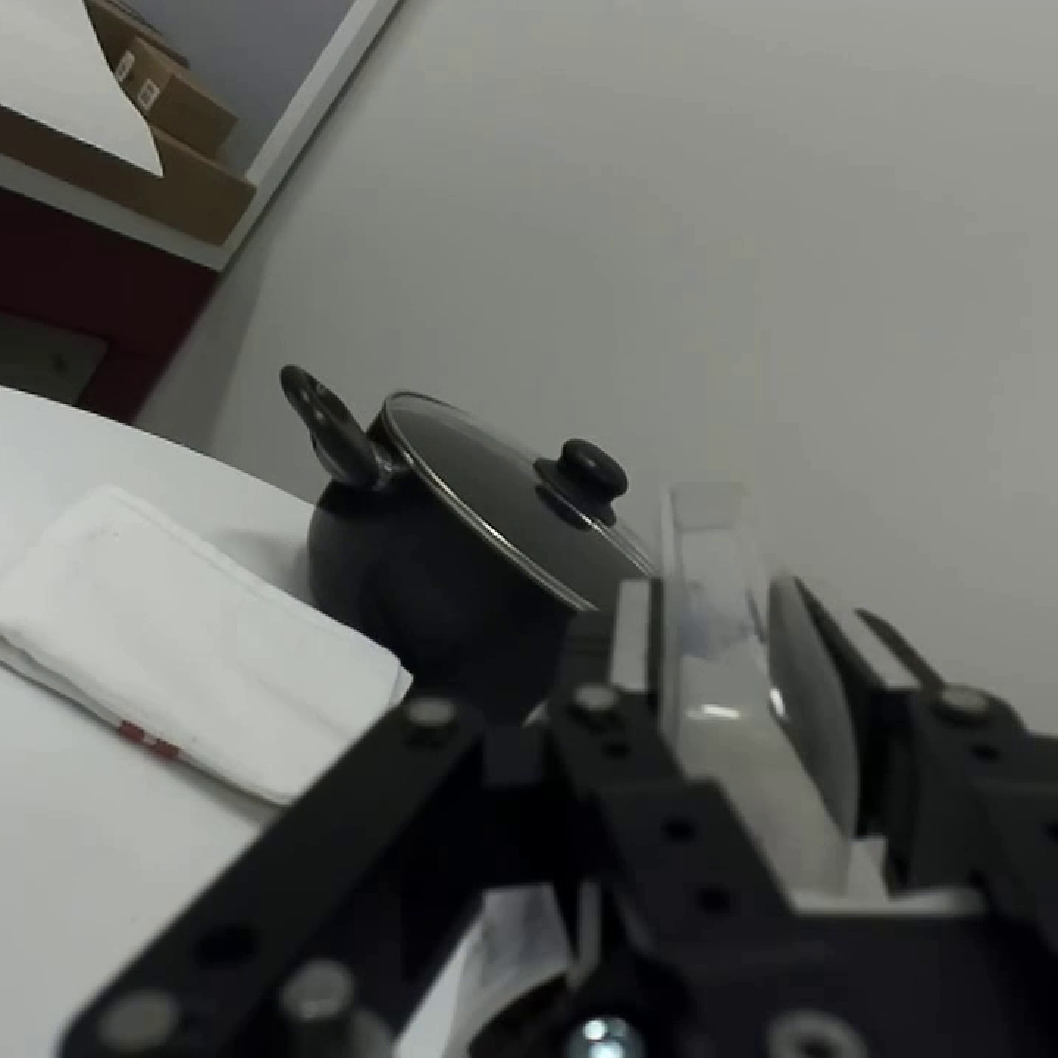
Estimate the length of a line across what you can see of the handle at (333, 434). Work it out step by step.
Physical size ~ 7.4 cm
Edges: (285, 367), (372, 488)
Size in the image = sqrt((372 - 285)**2 + (488 - 367)**2) = 149 px
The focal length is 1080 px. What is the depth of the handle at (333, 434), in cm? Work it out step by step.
Distance from the camera = focal length * physical size / size in the image = 1080 * 7.4 / 149 = 53.6 cm
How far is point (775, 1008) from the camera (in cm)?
7.7
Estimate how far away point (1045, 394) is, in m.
0.815
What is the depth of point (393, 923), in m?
0.105
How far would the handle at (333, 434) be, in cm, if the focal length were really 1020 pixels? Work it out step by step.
Distance from the camera = focal length * physical size / size in the image = 1020 * 7.4 / 149 = 50.7 cm
